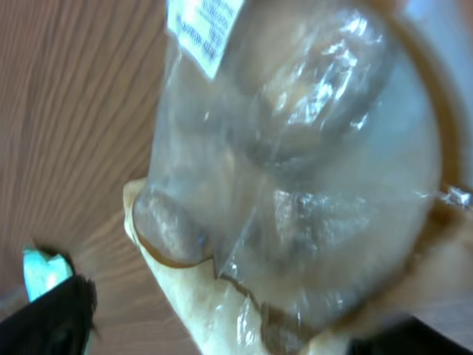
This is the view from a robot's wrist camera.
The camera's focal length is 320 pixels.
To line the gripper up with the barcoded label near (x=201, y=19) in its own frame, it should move 9mm to the left and 76mm up.
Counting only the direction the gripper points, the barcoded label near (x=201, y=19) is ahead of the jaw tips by 77mm.
